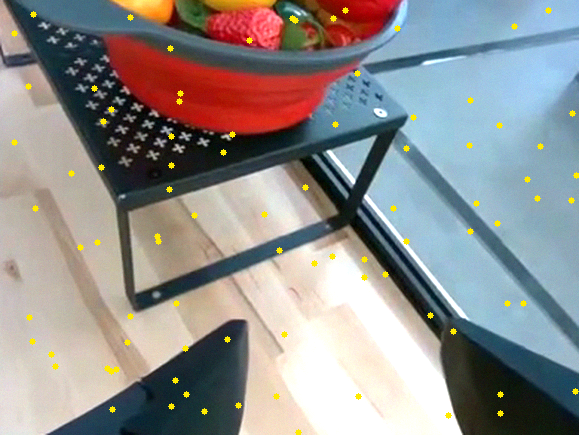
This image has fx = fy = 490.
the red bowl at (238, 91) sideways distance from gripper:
1.8 in left.
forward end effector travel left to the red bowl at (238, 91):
6.3 in.
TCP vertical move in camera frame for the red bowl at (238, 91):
Up.
